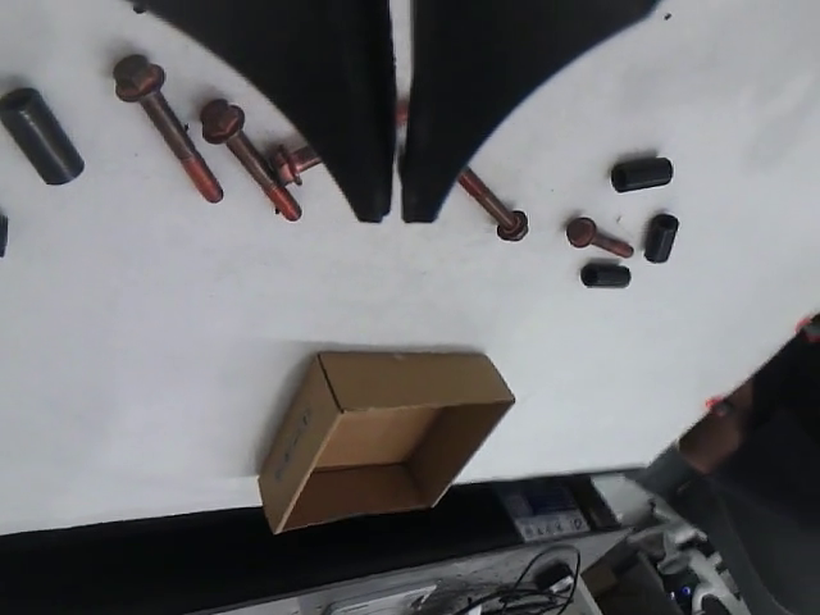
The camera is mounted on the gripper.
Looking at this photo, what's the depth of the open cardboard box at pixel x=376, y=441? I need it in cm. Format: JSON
{"answer_cm": 53.2}

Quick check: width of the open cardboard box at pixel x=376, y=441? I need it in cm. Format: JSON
{"answer_cm": 18.6}

